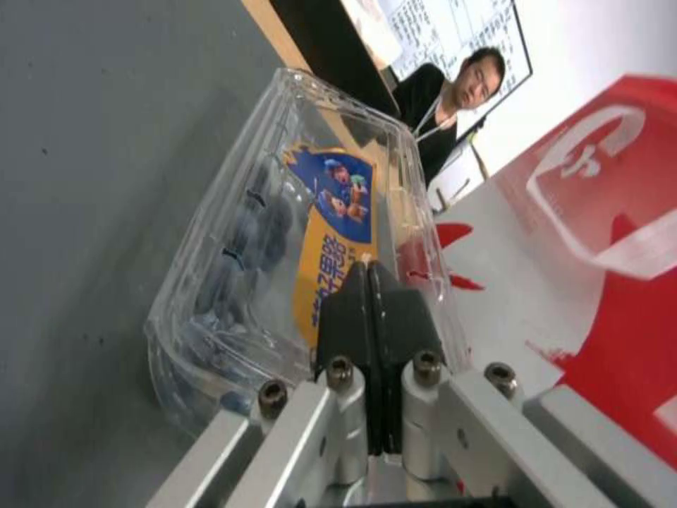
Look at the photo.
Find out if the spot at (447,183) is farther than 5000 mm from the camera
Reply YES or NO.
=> NO
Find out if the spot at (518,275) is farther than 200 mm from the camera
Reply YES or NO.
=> YES
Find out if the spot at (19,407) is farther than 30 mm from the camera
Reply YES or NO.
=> YES
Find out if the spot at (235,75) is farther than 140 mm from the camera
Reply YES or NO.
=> YES
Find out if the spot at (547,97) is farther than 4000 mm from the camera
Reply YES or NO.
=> NO
